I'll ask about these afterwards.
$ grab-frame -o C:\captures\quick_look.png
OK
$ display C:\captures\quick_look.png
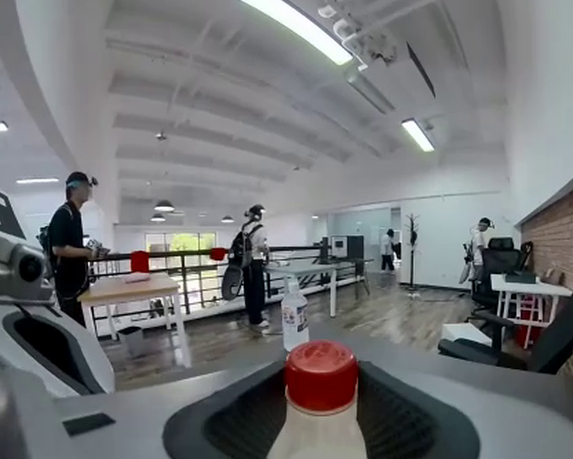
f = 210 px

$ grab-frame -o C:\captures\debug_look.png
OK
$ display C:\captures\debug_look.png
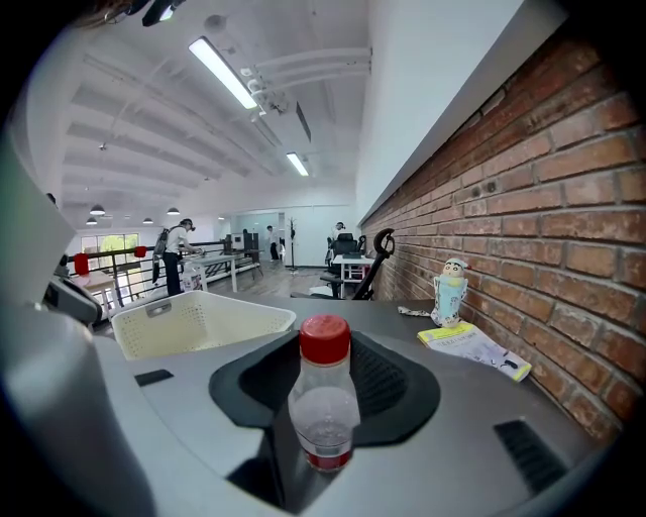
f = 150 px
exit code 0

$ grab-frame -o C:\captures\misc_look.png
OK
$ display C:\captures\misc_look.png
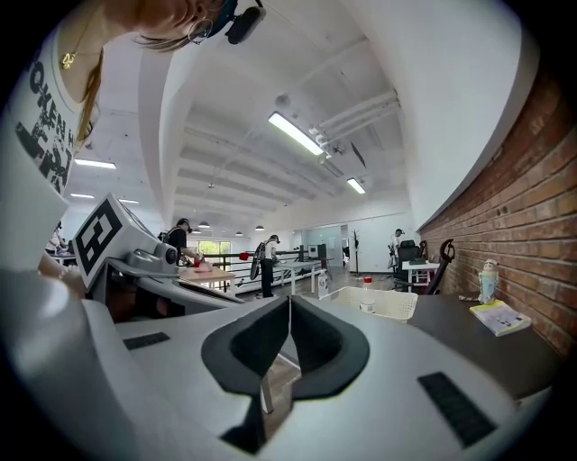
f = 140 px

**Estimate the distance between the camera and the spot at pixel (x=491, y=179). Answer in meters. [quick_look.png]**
3.04 m

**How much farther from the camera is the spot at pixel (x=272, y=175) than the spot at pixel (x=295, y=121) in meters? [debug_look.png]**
3.09 m

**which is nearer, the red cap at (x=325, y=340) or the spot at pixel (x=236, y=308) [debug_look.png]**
the red cap at (x=325, y=340)

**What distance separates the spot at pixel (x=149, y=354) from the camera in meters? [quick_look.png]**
1.72 m

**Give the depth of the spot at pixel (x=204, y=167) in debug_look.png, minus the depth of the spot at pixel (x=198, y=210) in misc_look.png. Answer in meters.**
-1.85 m

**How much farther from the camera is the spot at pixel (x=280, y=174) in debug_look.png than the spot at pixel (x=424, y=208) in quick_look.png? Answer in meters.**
0.77 m

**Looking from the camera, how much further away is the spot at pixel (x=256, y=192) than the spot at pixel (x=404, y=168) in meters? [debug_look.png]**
4.39 m

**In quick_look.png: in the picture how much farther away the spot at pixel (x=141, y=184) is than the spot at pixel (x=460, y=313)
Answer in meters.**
3.41 m

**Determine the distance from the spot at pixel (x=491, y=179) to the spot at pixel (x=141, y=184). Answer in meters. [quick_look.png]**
8.84 m

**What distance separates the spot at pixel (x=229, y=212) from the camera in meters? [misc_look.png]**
6.34 m

